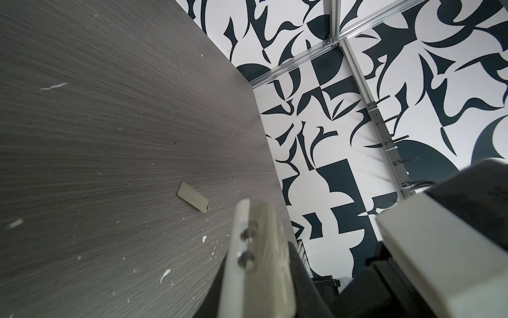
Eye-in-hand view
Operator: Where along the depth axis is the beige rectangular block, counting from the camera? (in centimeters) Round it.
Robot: Around 27 cm.
